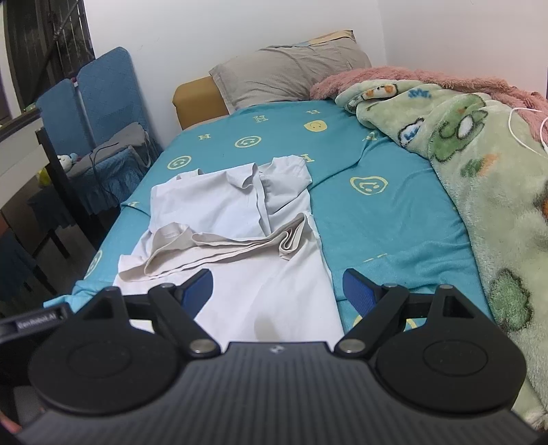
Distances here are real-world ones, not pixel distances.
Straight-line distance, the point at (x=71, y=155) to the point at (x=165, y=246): 1329 millimeters.
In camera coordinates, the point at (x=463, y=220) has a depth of 299 millimeters.
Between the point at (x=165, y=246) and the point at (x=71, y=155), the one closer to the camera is the point at (x=165, y=246).
